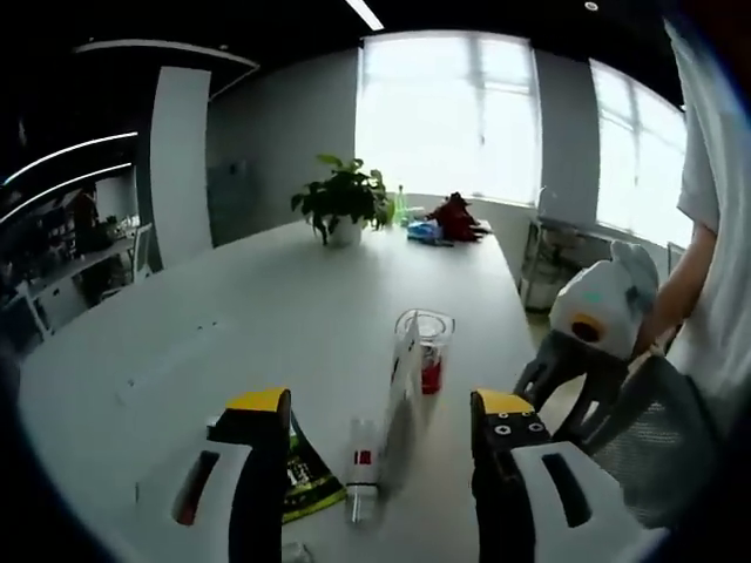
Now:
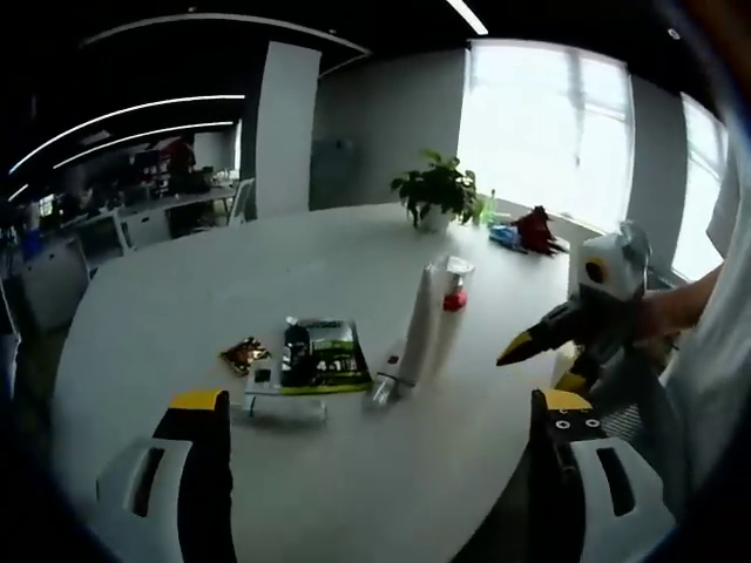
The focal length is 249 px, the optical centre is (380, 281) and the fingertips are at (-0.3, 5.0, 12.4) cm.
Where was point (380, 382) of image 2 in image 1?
[357, 495]
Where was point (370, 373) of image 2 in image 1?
[337, 479]
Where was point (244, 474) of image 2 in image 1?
out of view
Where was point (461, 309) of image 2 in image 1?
[439, 389]
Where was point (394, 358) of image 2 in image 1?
[365, 454]
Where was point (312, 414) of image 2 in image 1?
[292, 558]
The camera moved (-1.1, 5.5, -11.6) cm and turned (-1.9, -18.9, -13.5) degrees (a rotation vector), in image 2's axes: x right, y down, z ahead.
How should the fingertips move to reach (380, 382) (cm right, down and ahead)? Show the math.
Match in image 1: (357, 495)
Lens distortion: too large to triangulate
Estimated depth ≈ 28.6 cm
Right of the camera ≈ 0.0 cm
Down from the camera ≈ 12.4 cm
From the fingertips = (right, down, depth) − fingertips = (0.0, 12.4, 28.6) − (-0.3, 5.0, 12.4) = (0.3, 7.4, 16.2) cm
Between the fingers? no
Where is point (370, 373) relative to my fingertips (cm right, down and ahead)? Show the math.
Match in image 1: (337, 479)
Lens distortion: too large to triangulate
Estimated depth ≈ 32.6 cm
Right of the camera ≈ -1.4 cm
Down from the camera ≈ 12.8 cm
From the fingertips = (right, down, depth) − fingertips = (-1.4, 12.8, 32.6) − (-0.3, 5.0, 12.4) = (-1.1, 7.8, 20.2) cm
Between the fingers? no
